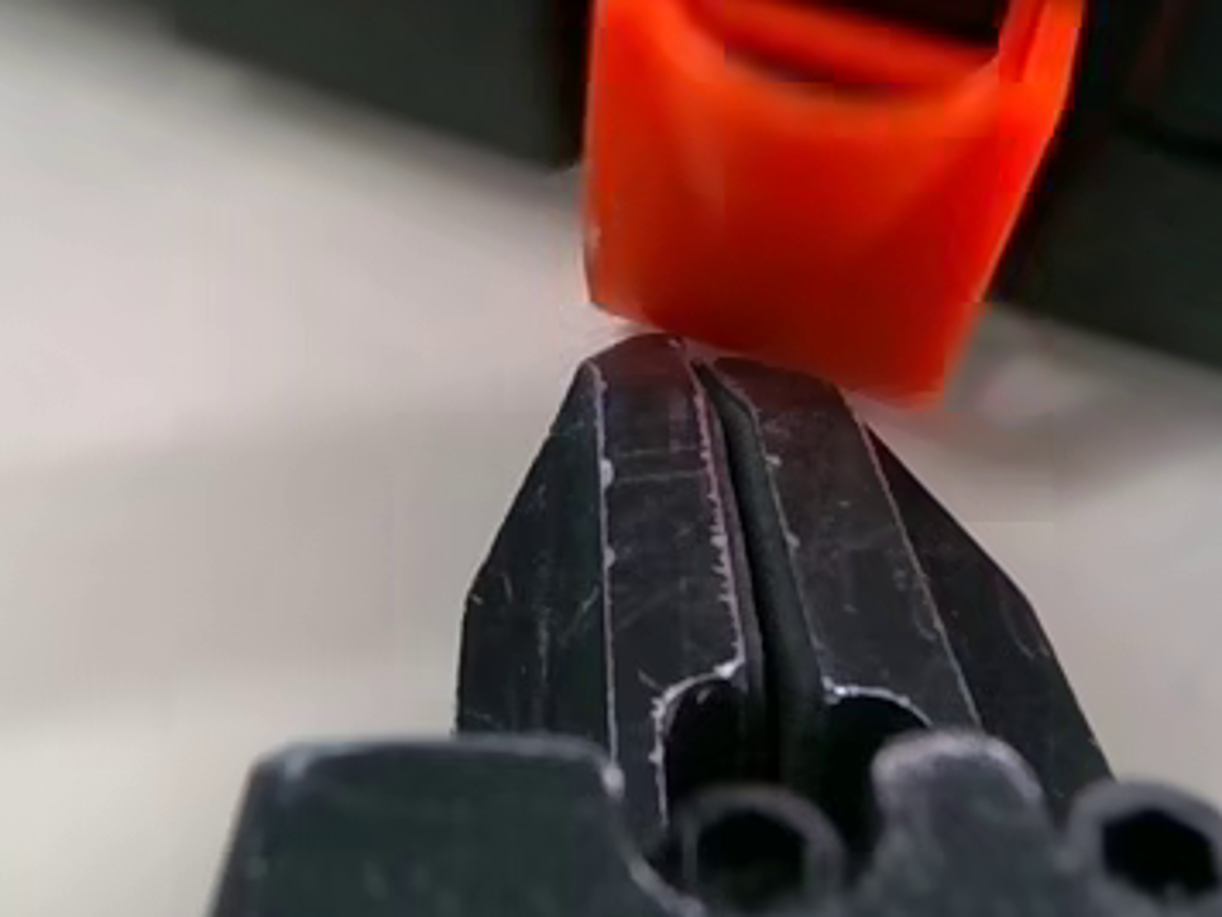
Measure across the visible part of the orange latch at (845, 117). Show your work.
True size: about 2.7 cm
Endpoints: (589, 50), (1041, 169)
Apparent size = sqrt((1041 - 589)^2 + (169 - 50)^2) = 467 px
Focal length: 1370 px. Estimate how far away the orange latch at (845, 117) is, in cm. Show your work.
Depth = focal length * true size / apparent size = 1370 * 2.7 / 467 = 7.9 cm
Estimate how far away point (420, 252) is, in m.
0.111
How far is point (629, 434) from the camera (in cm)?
7.8
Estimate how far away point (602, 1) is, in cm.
7.9
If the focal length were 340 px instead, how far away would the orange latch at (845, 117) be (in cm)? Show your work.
Depth = focal length * true size / apparent size = 340 * 2.7 / 467 = 2.0 cm
